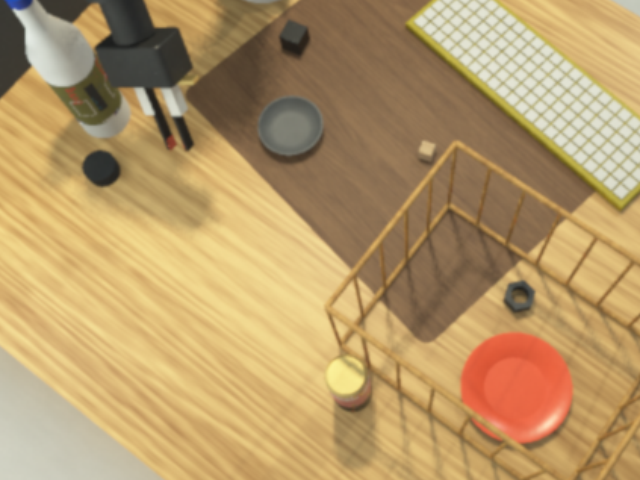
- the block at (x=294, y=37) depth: 125.4 centimetres
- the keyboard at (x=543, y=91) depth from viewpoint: 119.9 centimetres
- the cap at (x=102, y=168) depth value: 122.2 centimetres
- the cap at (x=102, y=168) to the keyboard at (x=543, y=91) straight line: 65.8 centimetres
